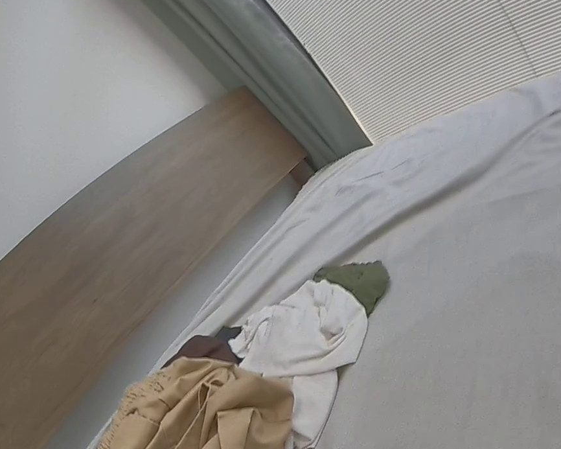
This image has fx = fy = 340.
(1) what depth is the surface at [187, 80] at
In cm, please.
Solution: Approximately 133.7 cm.
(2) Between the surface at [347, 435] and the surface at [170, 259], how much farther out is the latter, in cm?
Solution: About 69.7 cm further away.
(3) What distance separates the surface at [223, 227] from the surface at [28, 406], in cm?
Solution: The distance is about 77.0 cm.
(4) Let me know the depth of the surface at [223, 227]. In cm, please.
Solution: Roughly 110.6 cm.
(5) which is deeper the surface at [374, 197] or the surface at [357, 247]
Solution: The surface at [374, 197], by depth.
